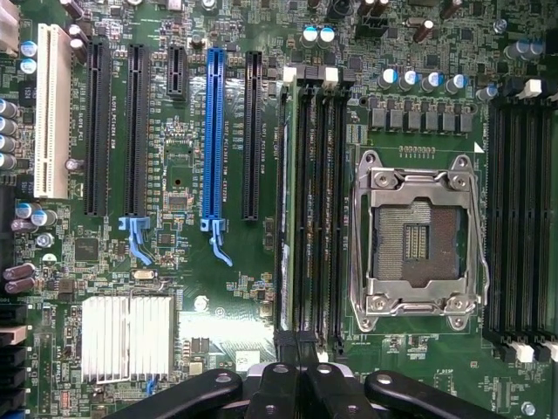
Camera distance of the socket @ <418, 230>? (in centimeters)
It's roughly 19.7 centimeters from the lens.
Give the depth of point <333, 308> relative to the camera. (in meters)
Depth: 0.194 meters.
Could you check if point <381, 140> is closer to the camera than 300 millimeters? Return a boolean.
true
